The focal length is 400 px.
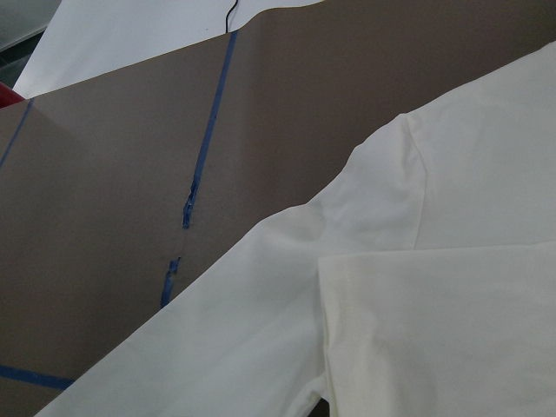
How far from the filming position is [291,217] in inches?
12.64

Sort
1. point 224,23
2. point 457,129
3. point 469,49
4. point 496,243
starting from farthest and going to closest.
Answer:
point 224,23 → point 469,49 → point 457,129 → point 496,243

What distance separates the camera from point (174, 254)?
36.1cm

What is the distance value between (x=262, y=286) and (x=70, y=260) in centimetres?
24.0

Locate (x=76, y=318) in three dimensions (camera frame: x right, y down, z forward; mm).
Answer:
(-193, 106, 382)

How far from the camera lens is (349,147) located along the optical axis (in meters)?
0.328

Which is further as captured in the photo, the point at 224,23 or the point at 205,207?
the point at 224,23

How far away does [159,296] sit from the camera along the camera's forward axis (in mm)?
347

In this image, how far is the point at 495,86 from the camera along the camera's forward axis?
0.292 metres

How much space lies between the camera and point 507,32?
309mm

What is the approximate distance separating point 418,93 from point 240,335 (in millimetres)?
234

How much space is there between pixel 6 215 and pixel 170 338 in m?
0.354

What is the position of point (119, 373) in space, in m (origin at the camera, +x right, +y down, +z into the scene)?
(-0.131, 0.137, 0.329)

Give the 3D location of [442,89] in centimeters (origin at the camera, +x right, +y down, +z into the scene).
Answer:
(12.7, -9.1, 31.2)

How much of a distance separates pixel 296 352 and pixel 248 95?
0.852 feet

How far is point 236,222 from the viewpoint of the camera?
0.345m

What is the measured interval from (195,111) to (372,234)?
25.6cm

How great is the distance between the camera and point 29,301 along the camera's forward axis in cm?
42.5

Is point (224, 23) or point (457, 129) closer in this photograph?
point (457, 129)

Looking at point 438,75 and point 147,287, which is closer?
point 438,75

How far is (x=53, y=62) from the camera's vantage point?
3.031 ft

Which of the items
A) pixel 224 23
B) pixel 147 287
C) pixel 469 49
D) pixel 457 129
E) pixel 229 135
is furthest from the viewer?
pixel 224 23

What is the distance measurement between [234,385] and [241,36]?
1.231ft
